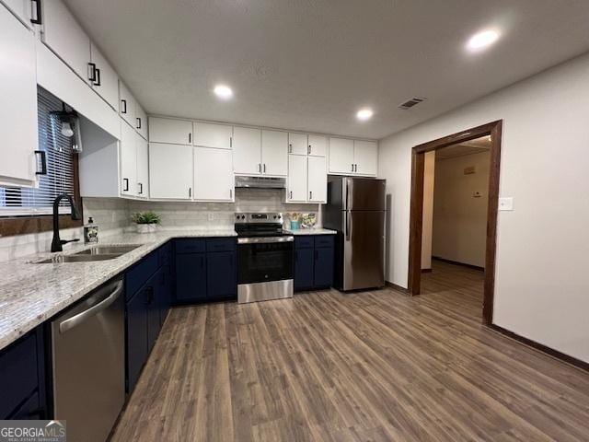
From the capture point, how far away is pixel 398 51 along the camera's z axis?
187 cm

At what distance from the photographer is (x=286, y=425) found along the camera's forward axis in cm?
143

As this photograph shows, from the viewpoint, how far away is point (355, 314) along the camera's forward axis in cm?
295

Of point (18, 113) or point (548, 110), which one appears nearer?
point (18, 113)

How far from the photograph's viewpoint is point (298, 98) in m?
2.68

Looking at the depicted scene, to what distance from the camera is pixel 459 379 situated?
71.4 inches

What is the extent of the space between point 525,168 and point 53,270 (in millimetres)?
3631

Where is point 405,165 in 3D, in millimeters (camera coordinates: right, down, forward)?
(1642, -825, 3703)

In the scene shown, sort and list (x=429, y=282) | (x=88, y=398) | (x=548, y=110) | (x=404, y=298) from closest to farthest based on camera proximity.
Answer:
1. (x=88, y=398)
2. (x=548, y=110)
3. (x=404, y=298)
4. (x=429, y=282)

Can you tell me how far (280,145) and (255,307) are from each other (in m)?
2.30

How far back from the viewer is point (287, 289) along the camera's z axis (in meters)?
3.49

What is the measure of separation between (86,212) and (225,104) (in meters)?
1.80

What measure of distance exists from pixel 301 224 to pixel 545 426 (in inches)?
126

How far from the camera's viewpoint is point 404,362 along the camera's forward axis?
6.65ft

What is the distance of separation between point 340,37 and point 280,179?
2160 millimetres

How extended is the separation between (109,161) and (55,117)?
478 millimetres

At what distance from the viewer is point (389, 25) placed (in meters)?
1.62

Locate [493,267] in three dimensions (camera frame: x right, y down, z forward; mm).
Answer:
(2044, 477, 2564)

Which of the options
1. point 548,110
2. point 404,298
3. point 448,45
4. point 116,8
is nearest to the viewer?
point 116,8

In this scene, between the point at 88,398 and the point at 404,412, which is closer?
the point at 88,398

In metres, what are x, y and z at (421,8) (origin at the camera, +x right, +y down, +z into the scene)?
(0.75, -1.25, 1.48)

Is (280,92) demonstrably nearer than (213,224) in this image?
Yes

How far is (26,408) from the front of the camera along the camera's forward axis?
30.3 inches
